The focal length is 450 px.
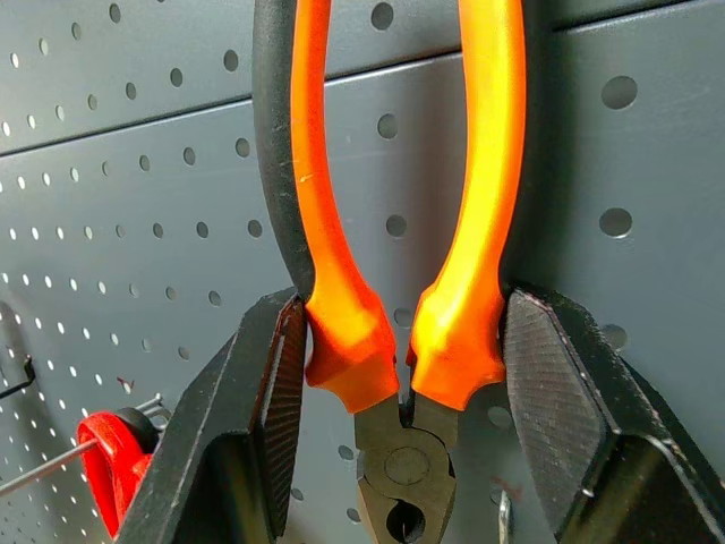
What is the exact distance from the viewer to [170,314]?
172 mm

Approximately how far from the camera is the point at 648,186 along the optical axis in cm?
8.8

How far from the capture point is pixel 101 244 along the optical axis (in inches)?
7.24

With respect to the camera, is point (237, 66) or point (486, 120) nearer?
point (486, 120)

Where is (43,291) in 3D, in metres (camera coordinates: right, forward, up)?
(-0.158, 0.221, -0.013)

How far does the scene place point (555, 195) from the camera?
0.310ft

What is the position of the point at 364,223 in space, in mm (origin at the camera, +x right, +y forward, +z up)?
(1, 121, 11)

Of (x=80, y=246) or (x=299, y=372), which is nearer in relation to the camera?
(x=299, y=372)

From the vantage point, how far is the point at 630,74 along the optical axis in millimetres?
84

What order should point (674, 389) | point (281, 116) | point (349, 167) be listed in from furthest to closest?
point (349, 167)
point (674, 389)
point (281, 116)

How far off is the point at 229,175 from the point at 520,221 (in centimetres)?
9.1

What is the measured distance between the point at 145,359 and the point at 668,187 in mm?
191

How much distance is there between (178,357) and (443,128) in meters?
0.136

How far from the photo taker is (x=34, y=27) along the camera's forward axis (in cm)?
17.0

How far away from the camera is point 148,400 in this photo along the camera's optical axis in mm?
196

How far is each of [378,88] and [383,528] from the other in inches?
4.13

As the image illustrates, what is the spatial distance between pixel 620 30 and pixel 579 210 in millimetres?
34

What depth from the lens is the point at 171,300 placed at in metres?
0.169

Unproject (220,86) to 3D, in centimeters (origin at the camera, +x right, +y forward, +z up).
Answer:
(-4.1, 13.2, 5.3)

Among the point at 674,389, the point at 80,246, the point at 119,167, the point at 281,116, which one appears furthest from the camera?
the point at 80,246

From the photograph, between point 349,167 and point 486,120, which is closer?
point 486,120

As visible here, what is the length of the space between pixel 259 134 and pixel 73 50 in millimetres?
134

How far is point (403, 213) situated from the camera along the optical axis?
0.114 m
